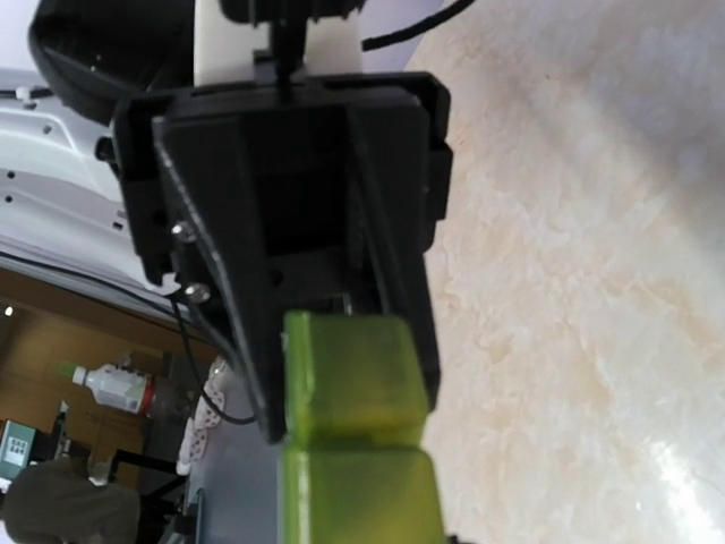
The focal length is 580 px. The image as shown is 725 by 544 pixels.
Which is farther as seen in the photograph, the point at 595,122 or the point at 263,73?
the point at 595,122

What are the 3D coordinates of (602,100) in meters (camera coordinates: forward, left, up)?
(0.282, -0.128, 0.090)

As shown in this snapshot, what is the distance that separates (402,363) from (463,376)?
232 millimetres

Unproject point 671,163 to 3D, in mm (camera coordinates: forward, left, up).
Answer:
(227, -135, 47)

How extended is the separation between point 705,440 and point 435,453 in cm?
17.0

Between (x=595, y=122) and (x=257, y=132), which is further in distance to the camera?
(x=595, y=122)

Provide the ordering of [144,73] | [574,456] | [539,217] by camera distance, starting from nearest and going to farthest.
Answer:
[144,73] → [574,456] → [539,217]

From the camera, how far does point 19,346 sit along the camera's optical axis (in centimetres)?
449.3

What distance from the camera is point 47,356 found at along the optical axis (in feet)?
14.939

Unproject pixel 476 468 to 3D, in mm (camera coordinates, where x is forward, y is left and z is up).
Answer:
(283, -61, -100)

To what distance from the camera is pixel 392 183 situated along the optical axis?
0.137 metres

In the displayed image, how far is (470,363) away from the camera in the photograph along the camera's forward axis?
319 millimetres

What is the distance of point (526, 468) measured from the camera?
25.1 cm

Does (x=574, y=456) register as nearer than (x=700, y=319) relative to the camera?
No

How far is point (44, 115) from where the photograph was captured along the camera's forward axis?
282 mm

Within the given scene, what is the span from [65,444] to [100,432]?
1.519 m

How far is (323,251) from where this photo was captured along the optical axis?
0.176 meters

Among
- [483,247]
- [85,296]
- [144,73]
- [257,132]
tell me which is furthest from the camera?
[85,296]

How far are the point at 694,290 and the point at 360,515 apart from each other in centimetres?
17.5

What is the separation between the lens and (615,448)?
209 millimetres

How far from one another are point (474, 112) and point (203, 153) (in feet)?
1.042

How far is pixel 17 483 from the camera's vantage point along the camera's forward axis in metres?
2.321
